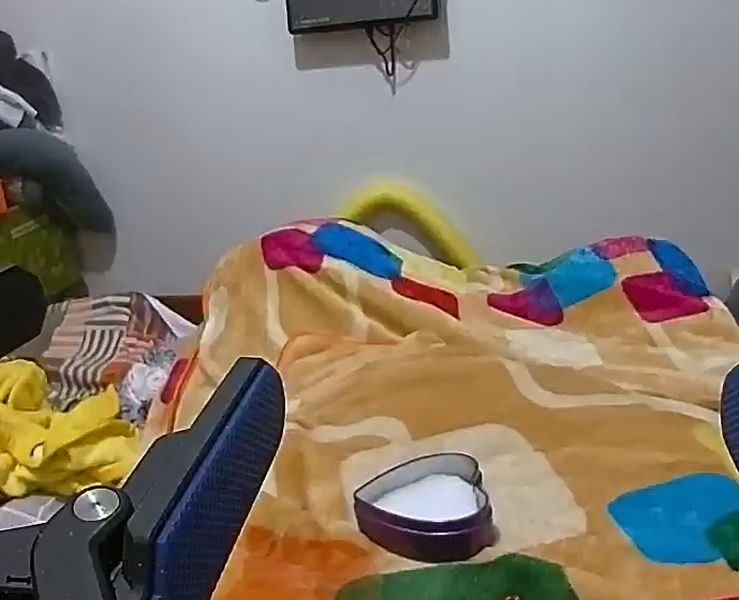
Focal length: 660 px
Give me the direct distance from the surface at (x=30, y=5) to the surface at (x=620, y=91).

The surface at (x=620, y=91) lies at a distance from the surface at (x=30, y=5) of about 6.0 feet.

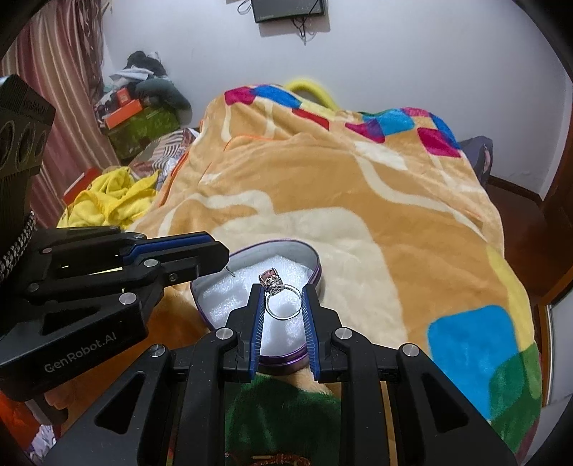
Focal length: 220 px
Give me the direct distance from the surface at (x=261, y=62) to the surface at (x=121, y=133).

The surface at (x=121, y=133) lies at a distance from the surface at (x=261, y=62) of about 3.6 feet.

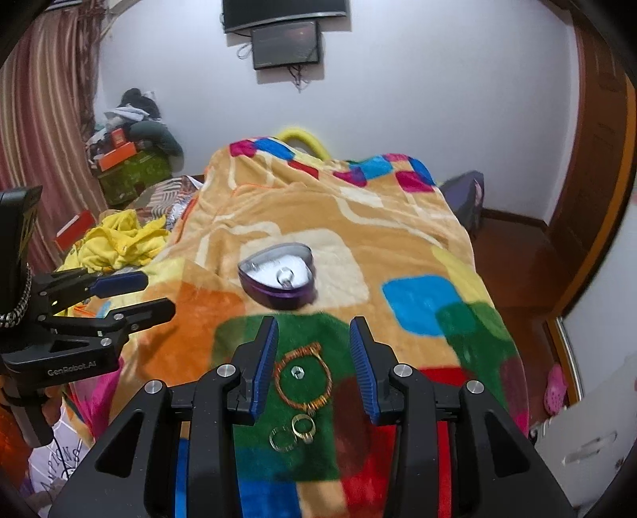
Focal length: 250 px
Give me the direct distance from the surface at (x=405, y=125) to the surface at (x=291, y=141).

The surface at (x=291, y=141) lies at a distance from the surface at (x=405, y=125) of about 2.4 feet.

